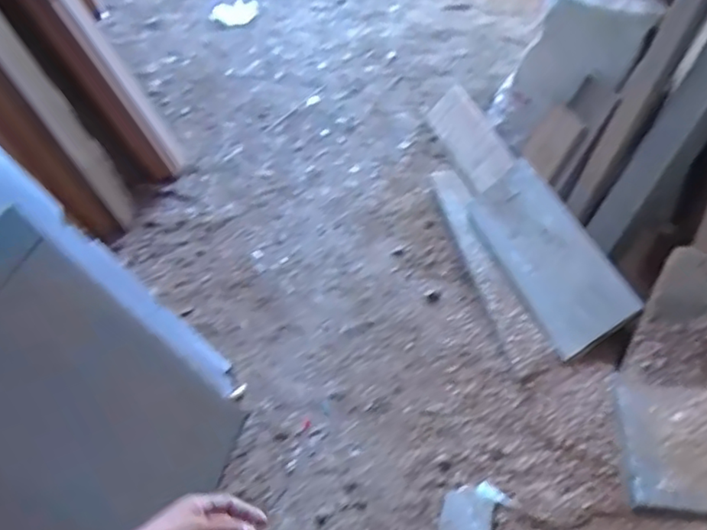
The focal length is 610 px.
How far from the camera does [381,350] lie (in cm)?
180.7

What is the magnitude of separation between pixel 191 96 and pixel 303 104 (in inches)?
18.62

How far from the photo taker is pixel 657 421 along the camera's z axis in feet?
3.017

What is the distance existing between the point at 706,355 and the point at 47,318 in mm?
1481

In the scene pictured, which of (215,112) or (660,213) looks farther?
(215,112)

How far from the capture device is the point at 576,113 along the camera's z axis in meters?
1.898

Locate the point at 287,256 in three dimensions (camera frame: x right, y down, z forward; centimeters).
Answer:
(-22.2, -2.8, 205.4)

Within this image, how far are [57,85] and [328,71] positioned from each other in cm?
110.7

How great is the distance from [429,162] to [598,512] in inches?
53.73

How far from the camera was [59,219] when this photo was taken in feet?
4.494

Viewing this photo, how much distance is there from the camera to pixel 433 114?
7.778ft

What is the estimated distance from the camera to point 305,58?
2.781m

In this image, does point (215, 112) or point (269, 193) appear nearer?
point (269, 193)

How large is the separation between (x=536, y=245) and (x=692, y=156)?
1.487 ft

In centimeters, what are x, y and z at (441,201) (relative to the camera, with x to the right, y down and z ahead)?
(30.5, -22.0, 213.5)

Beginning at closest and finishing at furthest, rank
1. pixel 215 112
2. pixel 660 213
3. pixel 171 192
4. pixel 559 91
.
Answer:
1. pixel 660 213
2. pixel 559 91
3. pixel 171 192
4. pixel 215 112

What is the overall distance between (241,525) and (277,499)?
0.917 meters

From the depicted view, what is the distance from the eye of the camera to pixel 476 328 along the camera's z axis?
1793 millimetres

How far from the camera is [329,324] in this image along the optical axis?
187.5cm

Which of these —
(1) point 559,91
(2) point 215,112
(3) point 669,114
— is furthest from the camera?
(2) point 215,112

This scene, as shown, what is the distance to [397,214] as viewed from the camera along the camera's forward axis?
215.7cm

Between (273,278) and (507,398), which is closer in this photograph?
(507,398)

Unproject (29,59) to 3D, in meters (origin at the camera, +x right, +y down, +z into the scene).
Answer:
(-1.110, -0.701, 2.114)
